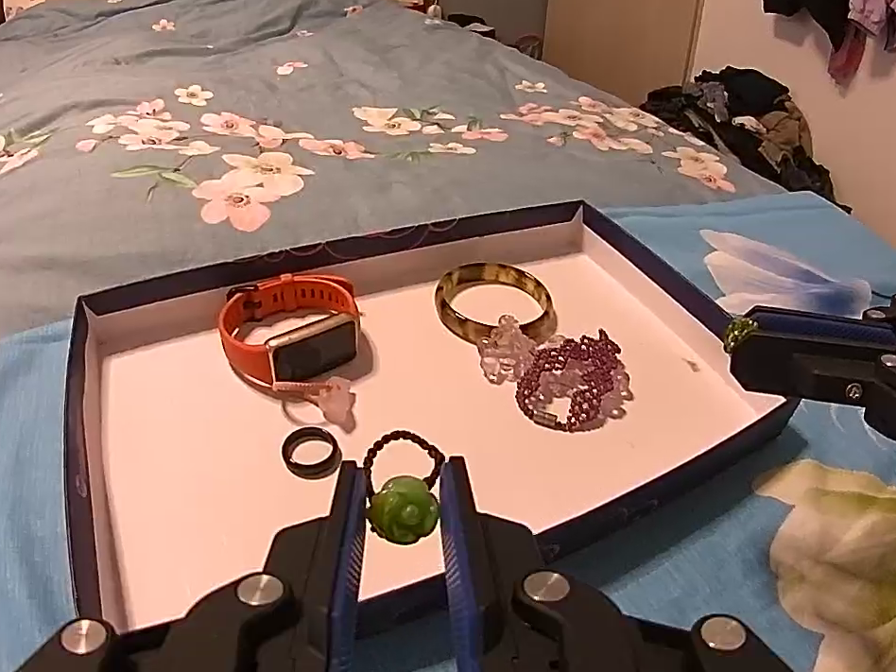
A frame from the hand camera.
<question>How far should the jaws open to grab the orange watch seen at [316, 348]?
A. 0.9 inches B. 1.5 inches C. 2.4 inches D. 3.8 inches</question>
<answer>C. 2.4 inches</answer>
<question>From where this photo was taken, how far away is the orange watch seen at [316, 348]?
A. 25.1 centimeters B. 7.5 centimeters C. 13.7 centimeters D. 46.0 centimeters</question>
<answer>A. 25.1 centimeters</answer>
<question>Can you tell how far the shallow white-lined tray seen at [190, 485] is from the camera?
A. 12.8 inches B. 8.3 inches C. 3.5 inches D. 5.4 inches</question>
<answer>B. 8.3 inches</answer>
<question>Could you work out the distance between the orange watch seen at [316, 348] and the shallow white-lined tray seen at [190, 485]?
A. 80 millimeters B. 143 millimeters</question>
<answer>A. 80 millimeters</answer>
